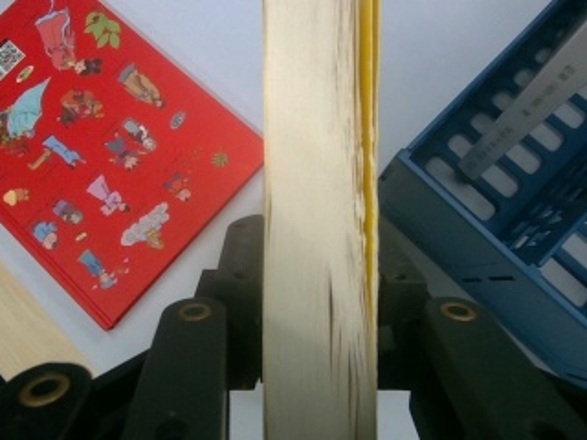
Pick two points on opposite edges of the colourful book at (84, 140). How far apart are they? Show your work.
Physical size ≈ 17.2 cm
Edge pixels: (2, 222), (166, 59)
Size in the image = √((166 − 2)² + (222 − 59)²) = 231 px
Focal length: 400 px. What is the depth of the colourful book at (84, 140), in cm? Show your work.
Depth = focal length × physical size ÷ size in the image = 400 × 17.2 ÷ 231 = 29.8 cm
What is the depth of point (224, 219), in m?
0.291
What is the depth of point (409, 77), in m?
0.300
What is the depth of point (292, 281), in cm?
7.0
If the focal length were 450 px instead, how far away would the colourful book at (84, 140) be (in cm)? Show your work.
Depth = focal length × physical size ÷ size in the image = 450 × 17.2 ÷ 231 = 33.5 cm
